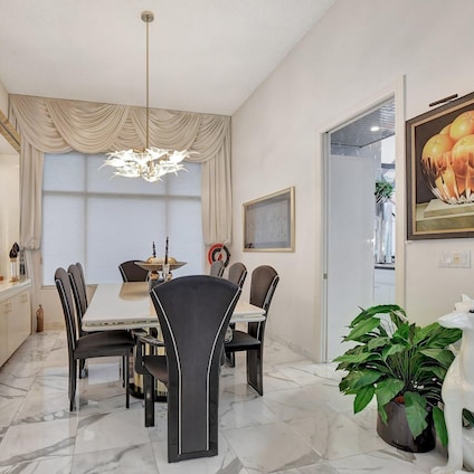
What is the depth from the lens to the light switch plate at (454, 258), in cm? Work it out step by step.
Opposite edges: (439, 259), (471, 259)
True size across the line of sight ≈ 18.9 cm
Size in the image = 471 - 439 = 32 px
Focal length ≈ 340 px
Depth = focal length * true size / size in the image = 340 * 18.9 / 32 = 200.8 cm
